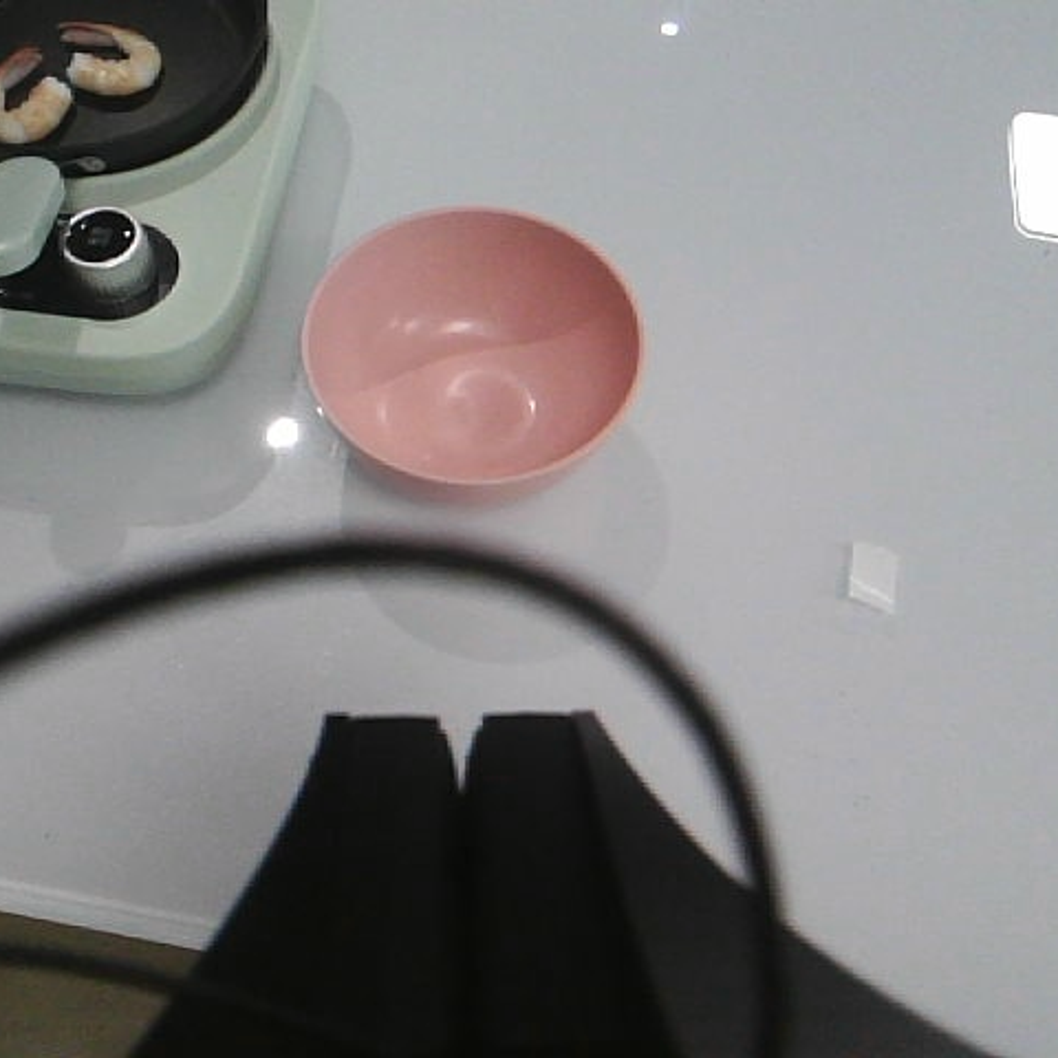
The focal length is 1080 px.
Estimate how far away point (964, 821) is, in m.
0.39
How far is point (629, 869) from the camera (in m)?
0.08
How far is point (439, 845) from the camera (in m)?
0.09
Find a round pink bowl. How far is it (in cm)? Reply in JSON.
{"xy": [474, 342], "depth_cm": 47.6}
